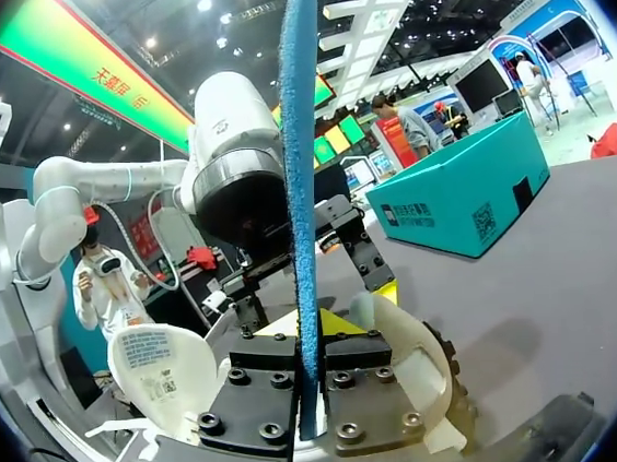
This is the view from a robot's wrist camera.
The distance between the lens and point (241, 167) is 0.14 metres.
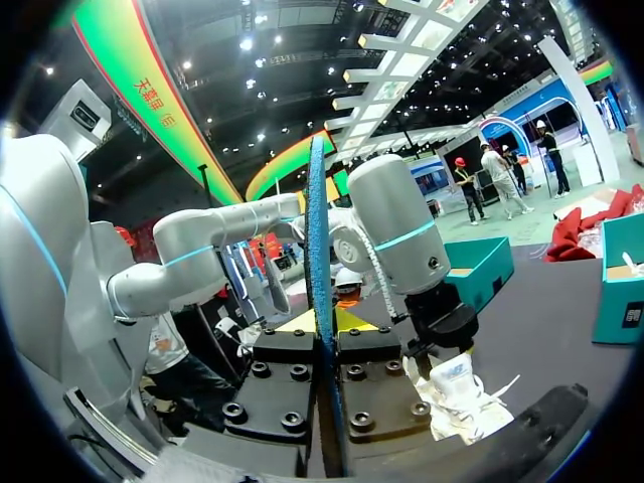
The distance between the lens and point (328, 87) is 5.79 metres.
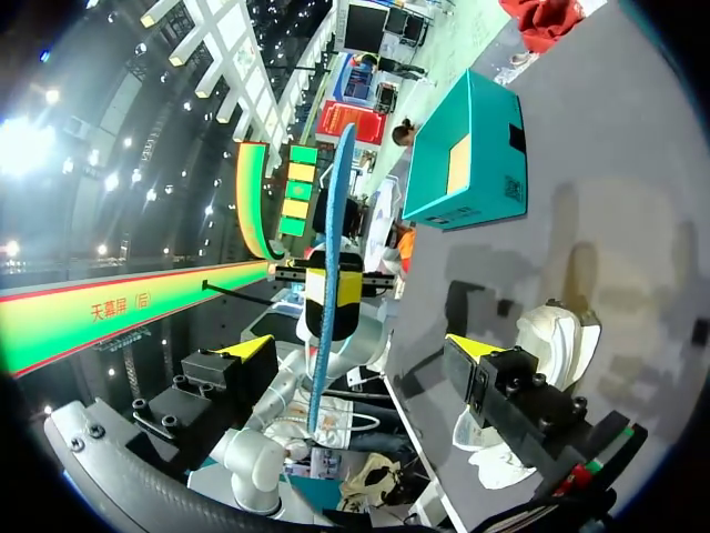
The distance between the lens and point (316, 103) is 7.22 metres.
